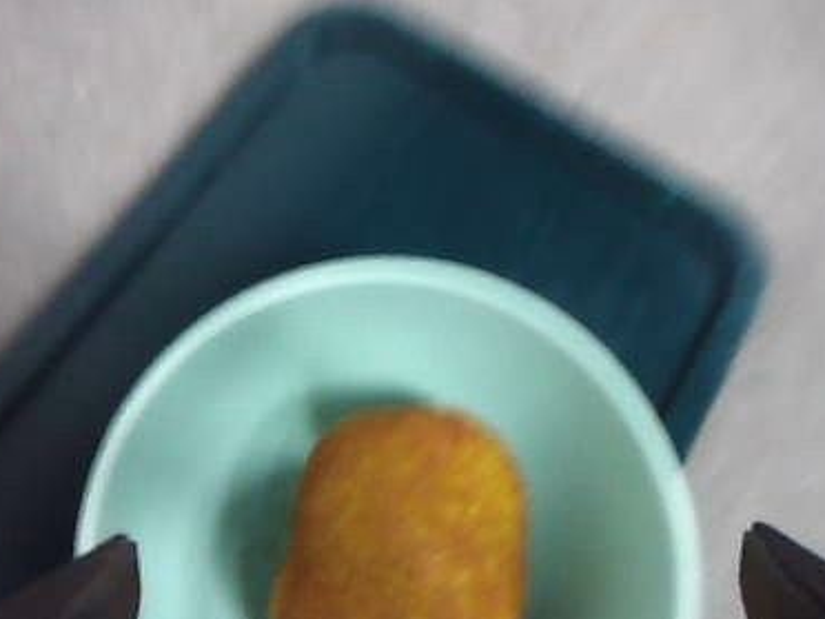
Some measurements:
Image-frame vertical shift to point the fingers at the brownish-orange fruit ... Down.
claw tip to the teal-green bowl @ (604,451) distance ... 11.2 cm.
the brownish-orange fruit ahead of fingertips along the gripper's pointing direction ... 7.2 cm.
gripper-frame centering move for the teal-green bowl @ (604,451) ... Right 3.5 cm and down 3.8 cm.
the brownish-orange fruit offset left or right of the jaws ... Left 1.1 cm.
